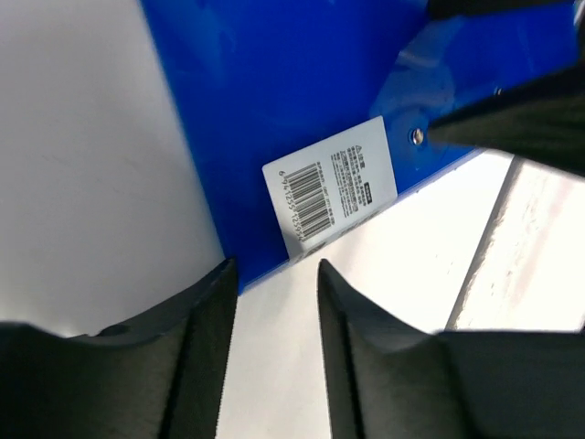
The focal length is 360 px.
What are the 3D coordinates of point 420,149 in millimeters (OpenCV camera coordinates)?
(73, -41, 202)

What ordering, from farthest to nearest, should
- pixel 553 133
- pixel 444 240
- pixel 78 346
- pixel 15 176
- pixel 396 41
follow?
pixel 444 240 → pixel 396 41 → pixel 553 133 → pixel 15 176 → pixel 78 346

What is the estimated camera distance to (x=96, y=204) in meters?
0.113

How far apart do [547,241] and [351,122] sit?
356 millimetres

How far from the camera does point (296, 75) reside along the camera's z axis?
0.143 meters

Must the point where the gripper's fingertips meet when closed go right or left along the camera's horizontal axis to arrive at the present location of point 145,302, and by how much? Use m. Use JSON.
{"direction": "left", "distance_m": 0.048}

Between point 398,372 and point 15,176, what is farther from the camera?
point 15,176

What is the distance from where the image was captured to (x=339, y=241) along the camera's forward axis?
18.8 centimetres

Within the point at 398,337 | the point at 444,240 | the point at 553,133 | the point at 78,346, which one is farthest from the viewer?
the point at 444,240

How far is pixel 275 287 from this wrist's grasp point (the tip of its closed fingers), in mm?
25

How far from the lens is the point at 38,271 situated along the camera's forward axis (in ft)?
0.356

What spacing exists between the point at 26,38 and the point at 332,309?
0.346 feet

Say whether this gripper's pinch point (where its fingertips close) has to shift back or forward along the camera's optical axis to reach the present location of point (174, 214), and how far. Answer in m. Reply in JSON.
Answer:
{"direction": "back", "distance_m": 0.020}

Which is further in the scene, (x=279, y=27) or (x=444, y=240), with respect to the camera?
(x=444, y=240)

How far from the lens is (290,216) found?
0.159m

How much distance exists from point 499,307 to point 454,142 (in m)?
0.288

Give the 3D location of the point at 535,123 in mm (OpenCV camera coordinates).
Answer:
(85, -35, 124)

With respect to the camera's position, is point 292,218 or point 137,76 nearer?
point 137,76

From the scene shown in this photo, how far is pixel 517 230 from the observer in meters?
0.332

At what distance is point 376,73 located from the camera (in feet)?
0.548

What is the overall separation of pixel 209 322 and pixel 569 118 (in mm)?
132

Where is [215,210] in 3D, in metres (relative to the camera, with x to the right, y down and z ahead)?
(-0.029, -0.004, 0.139)

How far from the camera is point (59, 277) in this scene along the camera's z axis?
0.113m

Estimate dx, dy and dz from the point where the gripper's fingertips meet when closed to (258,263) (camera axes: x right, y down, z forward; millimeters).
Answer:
(-9, 1, 8)

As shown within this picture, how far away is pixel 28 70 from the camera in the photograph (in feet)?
0.306

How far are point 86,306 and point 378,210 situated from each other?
0.145m
